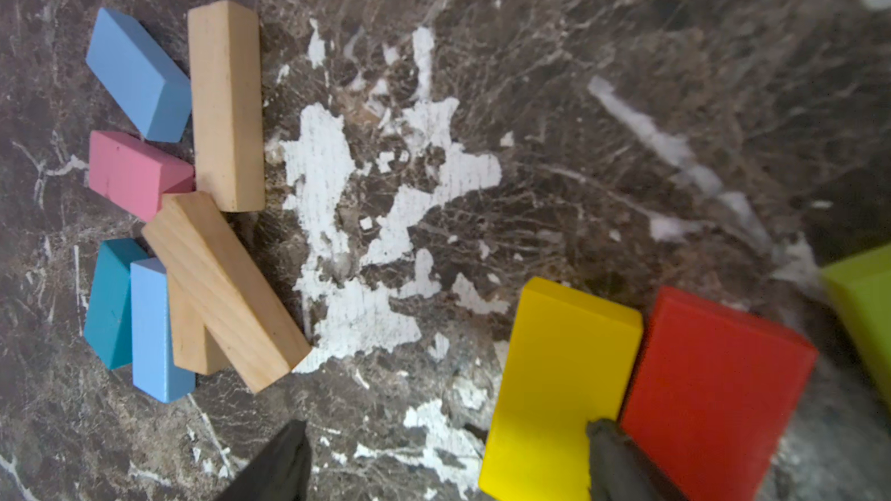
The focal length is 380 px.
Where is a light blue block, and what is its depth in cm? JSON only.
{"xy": [141, 77], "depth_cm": 17.0}
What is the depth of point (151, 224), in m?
0.15
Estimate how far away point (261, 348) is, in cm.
14.8
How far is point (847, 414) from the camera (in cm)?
8.9
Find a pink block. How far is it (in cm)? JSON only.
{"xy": [134, 172], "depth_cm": 17.9}
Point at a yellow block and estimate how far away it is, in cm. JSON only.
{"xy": [574, 333], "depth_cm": 9.9}
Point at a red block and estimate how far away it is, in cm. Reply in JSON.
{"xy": [726, 366], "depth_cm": 8.6}
